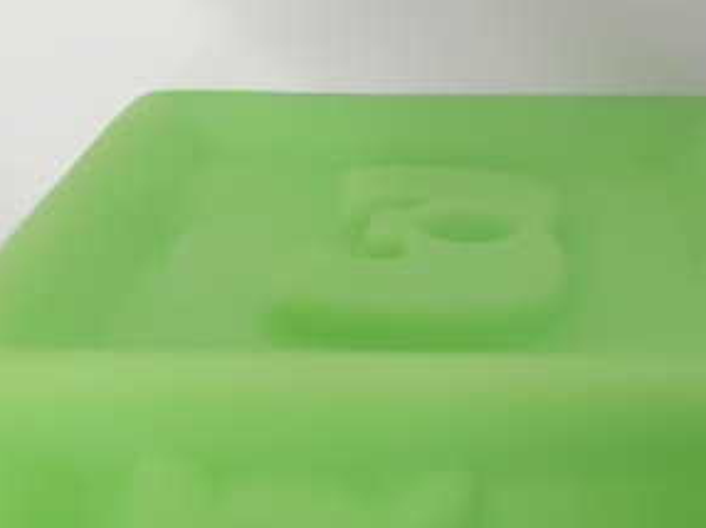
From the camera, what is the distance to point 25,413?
2.74 inches

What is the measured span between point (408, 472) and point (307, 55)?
49 millimetres

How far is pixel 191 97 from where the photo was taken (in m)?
0.107

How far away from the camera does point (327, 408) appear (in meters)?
0.068

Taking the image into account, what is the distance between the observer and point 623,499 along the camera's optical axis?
0.069m

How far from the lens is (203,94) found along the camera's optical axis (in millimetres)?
107

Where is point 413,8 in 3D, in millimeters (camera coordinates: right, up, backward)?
(5, 22, -105)

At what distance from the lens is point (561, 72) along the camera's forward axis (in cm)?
10.6

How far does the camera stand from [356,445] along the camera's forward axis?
0.069m

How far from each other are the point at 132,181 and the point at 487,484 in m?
0.037

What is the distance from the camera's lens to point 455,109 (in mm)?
105

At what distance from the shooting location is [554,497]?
0.069 m

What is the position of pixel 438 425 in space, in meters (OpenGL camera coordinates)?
(0.005, -0.009, -0.068)

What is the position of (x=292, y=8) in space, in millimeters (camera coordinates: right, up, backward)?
(-5, 22, -106)

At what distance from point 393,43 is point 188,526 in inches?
1.96

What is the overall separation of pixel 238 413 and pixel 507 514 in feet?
0.052
